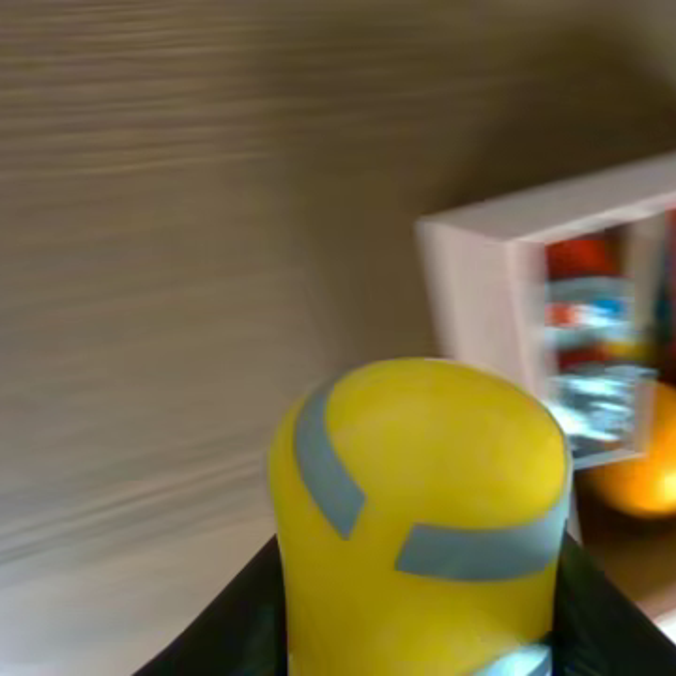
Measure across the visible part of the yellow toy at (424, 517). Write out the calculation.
Real size ≈ 4.0 cm
Opposite edges: (276, 517), (566, 517)
Size in pixels = 566 - 276 = 290 px
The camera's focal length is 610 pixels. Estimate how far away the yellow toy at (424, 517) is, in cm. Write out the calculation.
Distance = focal length * real size / size in pixels = 610 * 4.0 / 290 = 8.4 cm
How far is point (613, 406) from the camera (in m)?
0.26
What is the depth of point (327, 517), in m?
0.08
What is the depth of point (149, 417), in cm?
28.1
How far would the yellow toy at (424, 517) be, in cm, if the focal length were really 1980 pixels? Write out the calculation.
Distance = focal length * real size / size in pixels = 1980 * 4.0 / 290 = 27.3 cm
